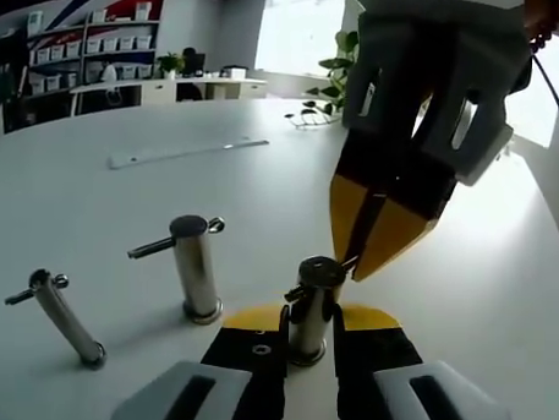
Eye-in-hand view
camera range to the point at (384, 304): 167 millimetres
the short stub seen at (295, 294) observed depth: 103 millimetres
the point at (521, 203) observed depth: 375 millimetres
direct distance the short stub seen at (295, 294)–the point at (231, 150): 364 millimetres
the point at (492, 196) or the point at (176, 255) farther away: the point at (492, 196)
